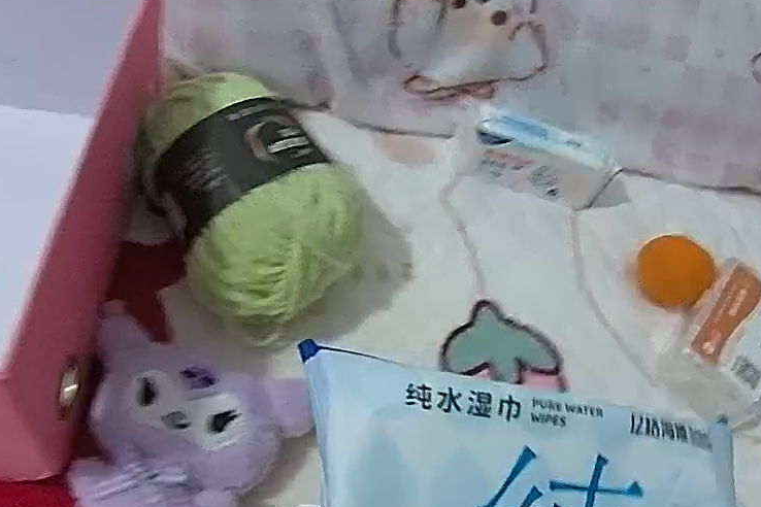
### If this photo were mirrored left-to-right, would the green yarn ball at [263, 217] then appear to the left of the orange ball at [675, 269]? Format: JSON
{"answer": "no"}

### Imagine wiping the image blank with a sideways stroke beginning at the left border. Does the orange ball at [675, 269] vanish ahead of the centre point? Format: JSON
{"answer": "no"}

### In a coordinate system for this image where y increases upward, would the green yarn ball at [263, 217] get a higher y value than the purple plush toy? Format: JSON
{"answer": "yes"}

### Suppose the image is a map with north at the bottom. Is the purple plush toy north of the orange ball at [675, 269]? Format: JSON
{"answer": "yes"}

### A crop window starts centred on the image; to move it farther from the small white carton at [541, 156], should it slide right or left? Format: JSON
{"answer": "left"}

